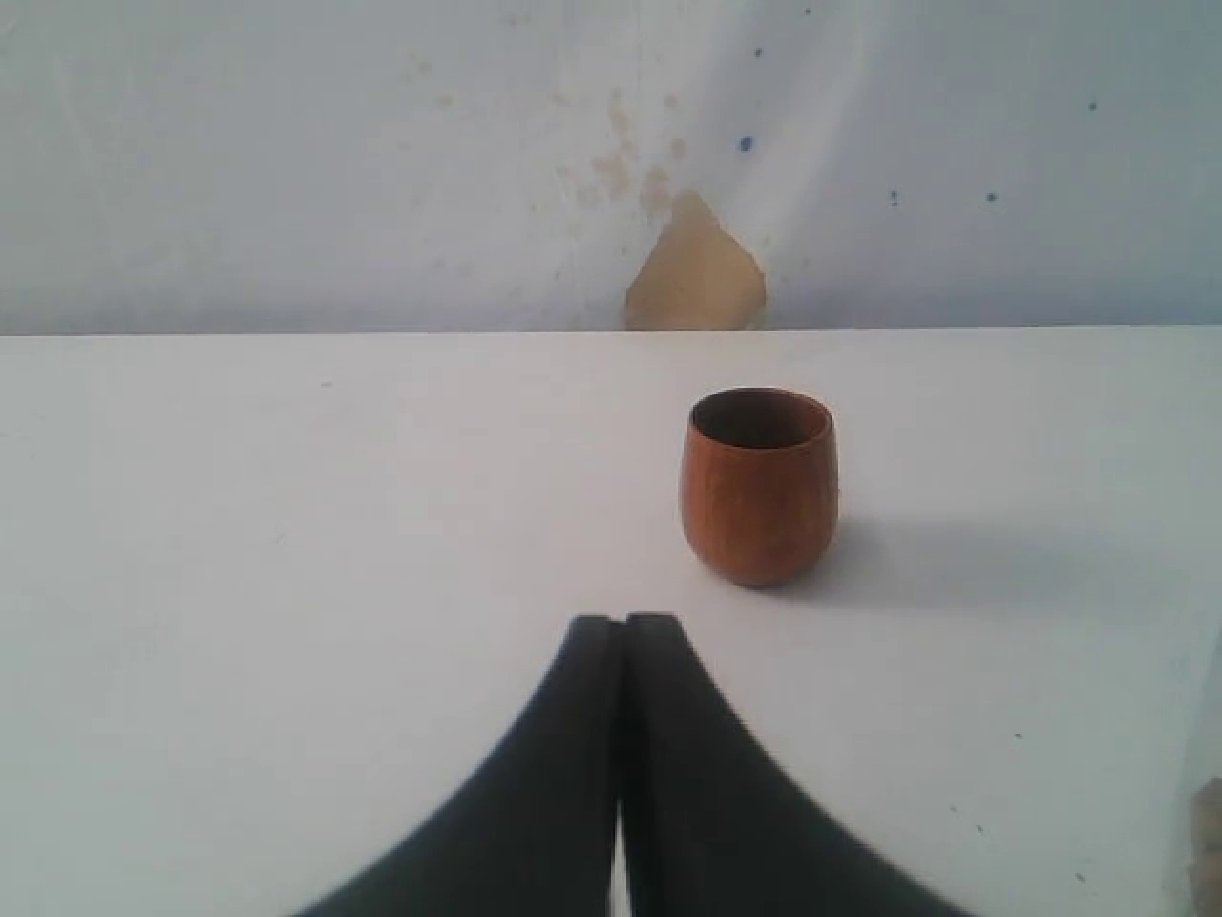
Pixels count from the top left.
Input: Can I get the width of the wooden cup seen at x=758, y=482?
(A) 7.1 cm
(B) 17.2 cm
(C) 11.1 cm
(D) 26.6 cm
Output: A
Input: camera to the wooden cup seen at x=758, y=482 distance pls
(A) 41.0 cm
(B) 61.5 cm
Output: A
